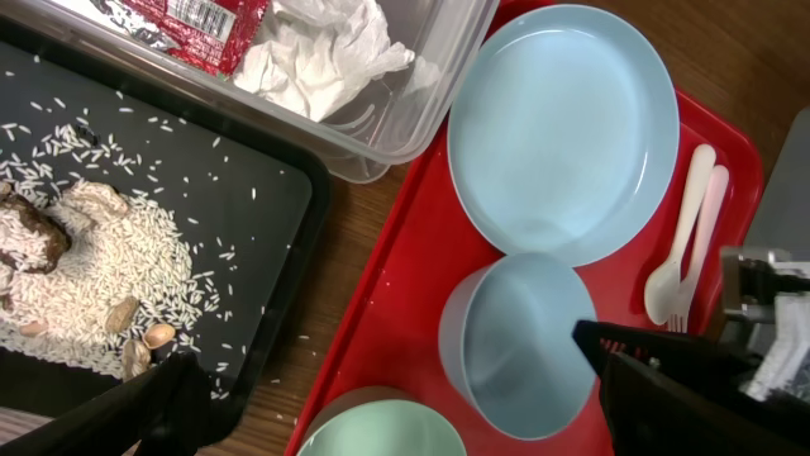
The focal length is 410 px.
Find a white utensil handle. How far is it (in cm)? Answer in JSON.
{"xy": [704, 156], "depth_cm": 34.5}
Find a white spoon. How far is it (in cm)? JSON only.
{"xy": [665, 278], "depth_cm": 34.4}
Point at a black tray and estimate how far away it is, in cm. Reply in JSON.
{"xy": [271, 226], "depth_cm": 27.2}
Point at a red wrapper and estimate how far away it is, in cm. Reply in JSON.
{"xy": [211, 25], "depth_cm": 22.3}
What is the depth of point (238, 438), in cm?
28.0
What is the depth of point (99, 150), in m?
0.243
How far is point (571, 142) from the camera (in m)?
0.319
